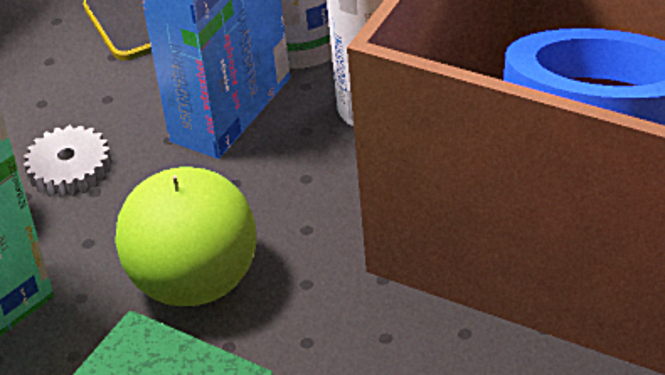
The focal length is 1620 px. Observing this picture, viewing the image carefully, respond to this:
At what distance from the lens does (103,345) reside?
870mm

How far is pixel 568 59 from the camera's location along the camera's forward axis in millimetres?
926

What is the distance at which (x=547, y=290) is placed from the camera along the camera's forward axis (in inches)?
34.59

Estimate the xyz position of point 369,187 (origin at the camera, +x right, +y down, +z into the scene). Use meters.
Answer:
(0.020, 0.000, 0.895)

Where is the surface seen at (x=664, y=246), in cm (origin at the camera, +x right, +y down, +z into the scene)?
(16.6, 2.9, 81.3)

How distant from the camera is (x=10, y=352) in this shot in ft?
3.029

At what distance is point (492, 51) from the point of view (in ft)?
3.320

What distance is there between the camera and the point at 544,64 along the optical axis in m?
0.915

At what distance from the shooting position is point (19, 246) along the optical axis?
0.907 meters

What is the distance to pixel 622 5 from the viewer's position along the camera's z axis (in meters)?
0.977

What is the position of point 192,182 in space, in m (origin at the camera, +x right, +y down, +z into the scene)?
(-0.078, -0.003, 0.906)

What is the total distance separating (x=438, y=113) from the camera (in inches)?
32.62
